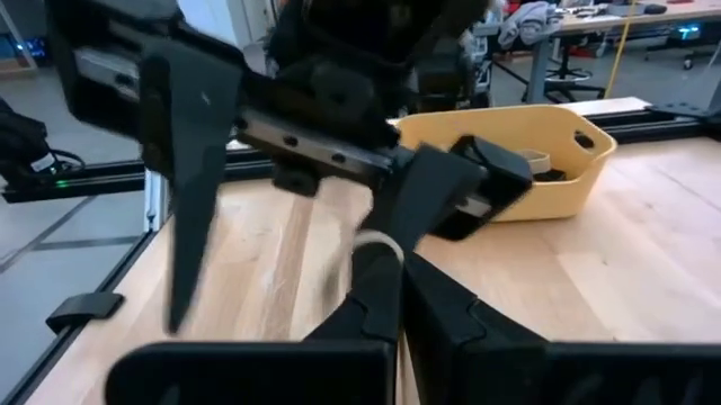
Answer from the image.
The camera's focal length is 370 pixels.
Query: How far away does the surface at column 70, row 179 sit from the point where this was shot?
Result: About 53.3 centimetres
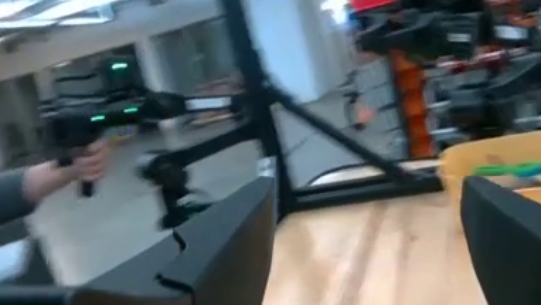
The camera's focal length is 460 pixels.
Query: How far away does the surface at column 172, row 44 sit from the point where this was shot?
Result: About 527.5 centimetres
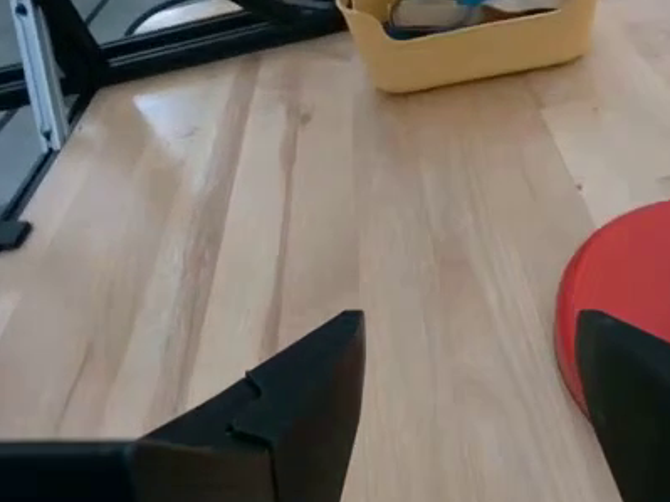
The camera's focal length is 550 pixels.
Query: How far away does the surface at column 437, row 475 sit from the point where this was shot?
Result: About 23.0 centimetres
